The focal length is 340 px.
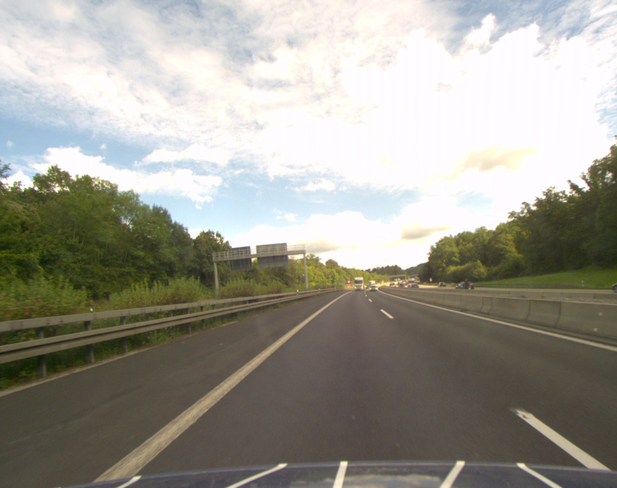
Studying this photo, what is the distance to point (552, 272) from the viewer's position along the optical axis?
230ft

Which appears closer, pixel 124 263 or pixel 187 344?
pixel 187 344

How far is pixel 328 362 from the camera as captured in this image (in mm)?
7289

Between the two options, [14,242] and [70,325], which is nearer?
[70,325]

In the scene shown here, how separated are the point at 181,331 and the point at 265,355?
259 inches

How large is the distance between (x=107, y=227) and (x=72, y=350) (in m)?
36.8

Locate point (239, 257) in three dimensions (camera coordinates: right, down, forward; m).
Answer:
(-11.60, 2.60, 61.55)

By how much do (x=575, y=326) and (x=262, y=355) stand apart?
892 cm

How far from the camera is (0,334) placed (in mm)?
6700

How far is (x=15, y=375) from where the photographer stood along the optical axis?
749 cm

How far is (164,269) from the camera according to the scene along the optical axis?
165 ft

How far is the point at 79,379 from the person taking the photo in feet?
23.2

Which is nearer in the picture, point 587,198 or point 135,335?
point 135,335

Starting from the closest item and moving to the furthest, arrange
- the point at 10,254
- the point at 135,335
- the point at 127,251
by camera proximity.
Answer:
the point at 135,335, the point at 10,254, the point at 127,251

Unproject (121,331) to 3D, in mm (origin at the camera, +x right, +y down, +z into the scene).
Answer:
(-5213, 2519, 10118)

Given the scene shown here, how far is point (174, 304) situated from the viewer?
45.0ft

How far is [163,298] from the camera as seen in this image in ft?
45.2

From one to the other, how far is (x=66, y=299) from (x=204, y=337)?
4.32m

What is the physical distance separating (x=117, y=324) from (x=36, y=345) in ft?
11.1

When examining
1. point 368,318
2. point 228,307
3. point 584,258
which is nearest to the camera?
point 368,318

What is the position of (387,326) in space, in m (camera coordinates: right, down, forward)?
(3.16, 3.25, 13.05)

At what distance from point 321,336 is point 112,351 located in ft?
19.9

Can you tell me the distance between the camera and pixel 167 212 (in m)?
51.5
